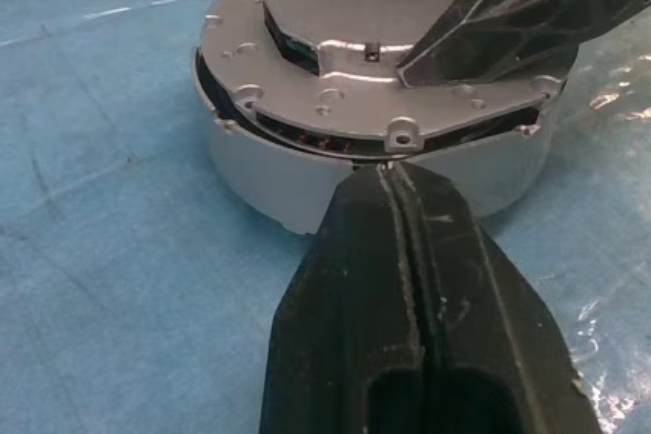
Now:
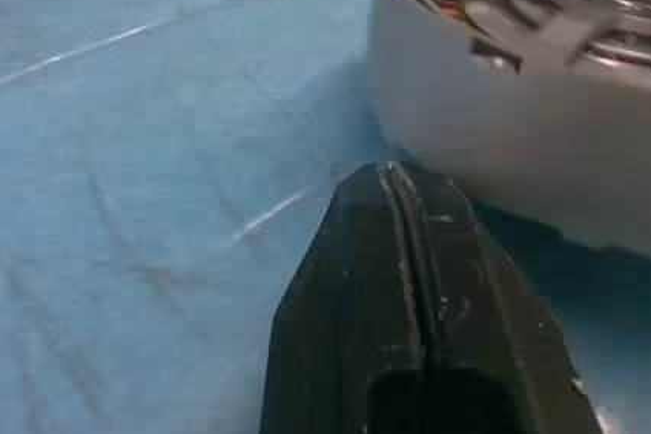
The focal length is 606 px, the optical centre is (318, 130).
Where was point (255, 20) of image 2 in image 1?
[101, 41]
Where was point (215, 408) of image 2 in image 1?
out of view
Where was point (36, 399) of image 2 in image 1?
out of view
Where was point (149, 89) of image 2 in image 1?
[0, 89]
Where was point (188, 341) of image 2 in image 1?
out of view
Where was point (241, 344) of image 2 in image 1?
[22, 275]
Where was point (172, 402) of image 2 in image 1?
out of view
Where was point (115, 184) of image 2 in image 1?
out of view
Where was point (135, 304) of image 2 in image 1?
out of view
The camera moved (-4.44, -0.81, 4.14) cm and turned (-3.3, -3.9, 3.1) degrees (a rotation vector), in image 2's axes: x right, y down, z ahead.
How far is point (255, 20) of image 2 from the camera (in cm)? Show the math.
Same point in image 1: (101, 41)
Lens distortion: small
Corrected for the turn = (101, 41) rotated by (3.3, 3.9, -3.1) degrees = (139, 18)
Shift in x = 139 - 255 = -116 px
Pixels from centre = 139 - 318 = -179 px
Depth = (focal length * move right - pixels from centre * move ahead) / shift = (606 * (-4.44) - (-179) * 4.14) / (-116) = (-2690.64 - (-741.06)) / (-116) = -1949.58 / (-116) = 16.8 cm
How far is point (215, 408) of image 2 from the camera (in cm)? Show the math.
Same point in image 1: out of view, so can't triangulate
Depth by eye ≈ 9.8 cm
